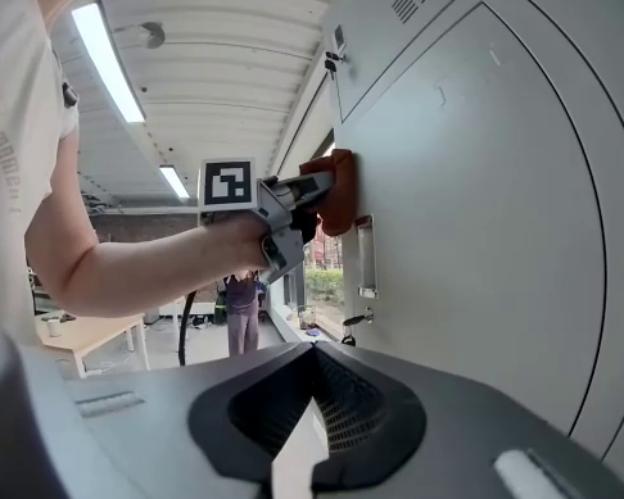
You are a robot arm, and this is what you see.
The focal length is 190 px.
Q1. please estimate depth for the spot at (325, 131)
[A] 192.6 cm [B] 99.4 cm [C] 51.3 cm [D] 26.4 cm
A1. A

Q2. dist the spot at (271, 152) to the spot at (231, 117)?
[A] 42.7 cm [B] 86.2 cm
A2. B

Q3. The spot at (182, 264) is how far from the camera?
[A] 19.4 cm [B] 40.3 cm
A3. A

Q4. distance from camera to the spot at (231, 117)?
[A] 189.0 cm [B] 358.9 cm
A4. A

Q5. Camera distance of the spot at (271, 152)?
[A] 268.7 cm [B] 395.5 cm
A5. A

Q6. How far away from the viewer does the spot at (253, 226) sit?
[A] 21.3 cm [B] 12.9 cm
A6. A

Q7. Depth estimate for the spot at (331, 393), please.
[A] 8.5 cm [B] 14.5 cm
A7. A

